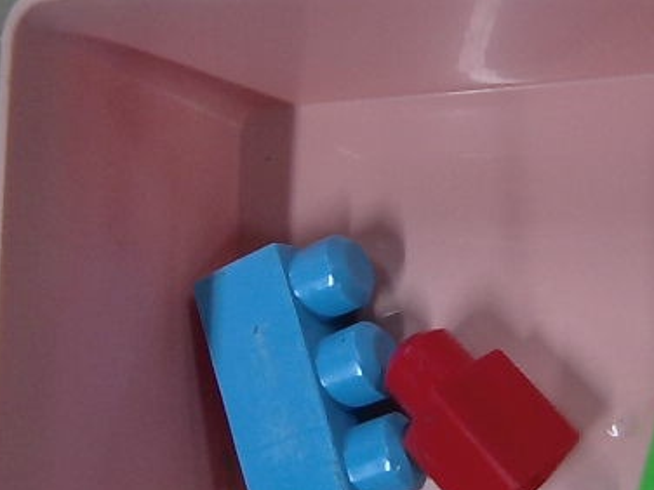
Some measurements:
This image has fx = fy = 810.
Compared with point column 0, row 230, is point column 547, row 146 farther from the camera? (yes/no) yes
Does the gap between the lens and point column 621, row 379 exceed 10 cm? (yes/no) yes
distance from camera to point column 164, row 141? 28.4 cm
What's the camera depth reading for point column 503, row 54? 24.7 cm
